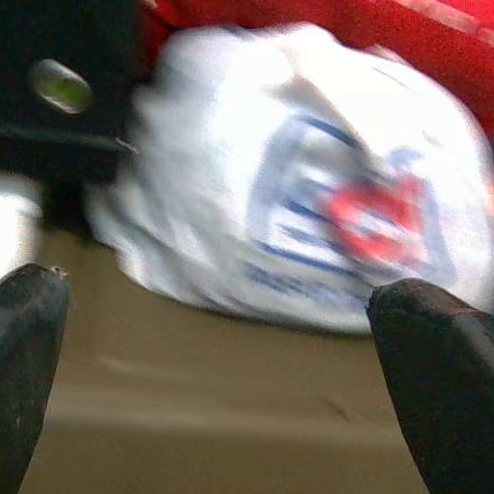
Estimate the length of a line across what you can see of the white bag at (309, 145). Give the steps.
Actual span ≈ 20.4 cm
Edge pixels: (285, 321), (326, 32)
Span in the image = √((326 − 285)² + (321 − 32)²) = 292 px
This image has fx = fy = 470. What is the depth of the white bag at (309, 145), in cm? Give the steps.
Distance from the camera = focal length × actual span / span in the image = 470 × 20.4 / 292 = 32.8 cm
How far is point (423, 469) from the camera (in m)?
0.08
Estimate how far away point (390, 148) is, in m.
0.31
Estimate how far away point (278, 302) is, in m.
0.33
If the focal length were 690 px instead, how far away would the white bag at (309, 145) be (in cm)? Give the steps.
Distance from the camera = focal length × actual span / span in the image = 690 × 20.4 / 292 = 48.2 cm
